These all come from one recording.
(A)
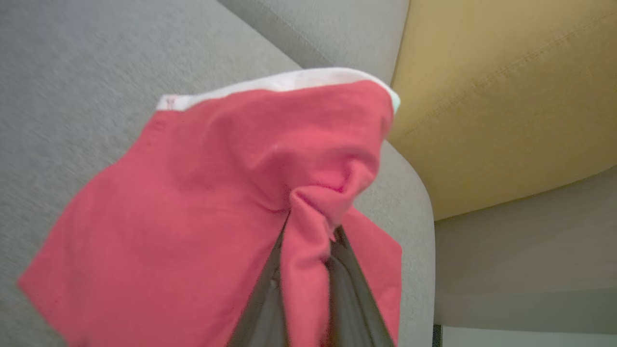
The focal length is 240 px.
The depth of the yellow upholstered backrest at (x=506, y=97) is 347 millimetres.
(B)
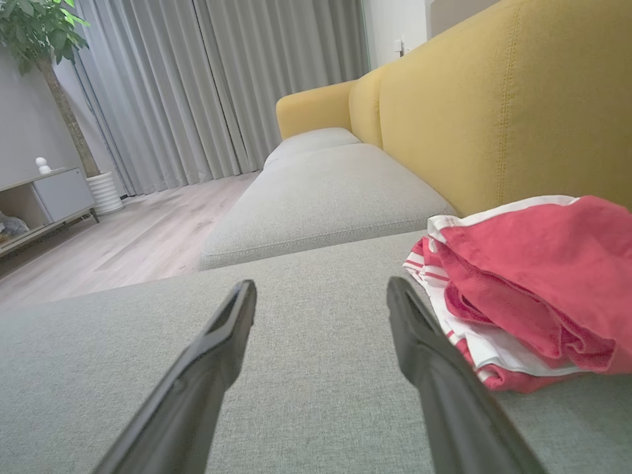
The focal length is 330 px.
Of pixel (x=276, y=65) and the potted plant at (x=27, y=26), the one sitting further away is pixel (x=276, y=65).
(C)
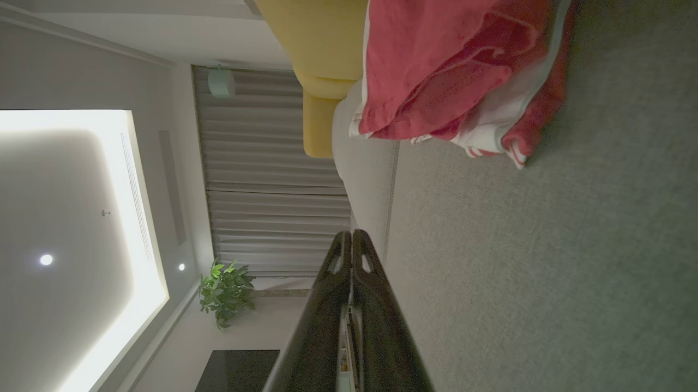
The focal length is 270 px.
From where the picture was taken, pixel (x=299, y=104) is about 3418 millimetres away.
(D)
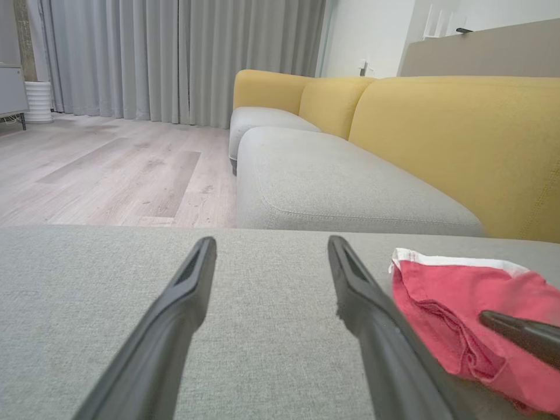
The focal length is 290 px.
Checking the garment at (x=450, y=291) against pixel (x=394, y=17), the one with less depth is the garment at (x=450, y=291).
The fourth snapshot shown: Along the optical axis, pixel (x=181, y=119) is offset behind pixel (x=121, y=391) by 3343 millimetres.
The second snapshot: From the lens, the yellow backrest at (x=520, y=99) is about 513 millimetres away.
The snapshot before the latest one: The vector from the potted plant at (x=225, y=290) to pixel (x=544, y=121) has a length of 3654 millimetres.
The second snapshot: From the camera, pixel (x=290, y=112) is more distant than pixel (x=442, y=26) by 1308 millimetres.
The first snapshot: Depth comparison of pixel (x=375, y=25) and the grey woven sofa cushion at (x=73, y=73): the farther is pixel (x=375, y=25).
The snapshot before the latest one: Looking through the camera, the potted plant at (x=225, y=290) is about 3270 millimetres away.
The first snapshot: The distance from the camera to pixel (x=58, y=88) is 157 millimetres.
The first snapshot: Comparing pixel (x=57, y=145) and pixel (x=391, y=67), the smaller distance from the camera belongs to pixel (x=57, y=145).
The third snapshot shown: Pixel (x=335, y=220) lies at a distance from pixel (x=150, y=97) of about 2623 millimetres.
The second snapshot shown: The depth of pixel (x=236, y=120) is 3557 millimetres.
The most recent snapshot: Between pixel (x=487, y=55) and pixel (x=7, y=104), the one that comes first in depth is pixel (x=487, y=55).
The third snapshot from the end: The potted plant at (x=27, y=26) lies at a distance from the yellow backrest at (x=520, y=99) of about 3500 millimetres.
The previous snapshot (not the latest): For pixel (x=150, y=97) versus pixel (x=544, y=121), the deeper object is pixel (x=150, y=97).
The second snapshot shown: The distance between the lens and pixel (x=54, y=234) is 2760 millimetres.
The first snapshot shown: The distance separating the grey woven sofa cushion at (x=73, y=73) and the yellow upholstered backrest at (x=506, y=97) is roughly 507 millimetres.
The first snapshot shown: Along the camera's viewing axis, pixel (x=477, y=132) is 398 millimetres out.
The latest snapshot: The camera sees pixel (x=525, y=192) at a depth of 653 millimetres.
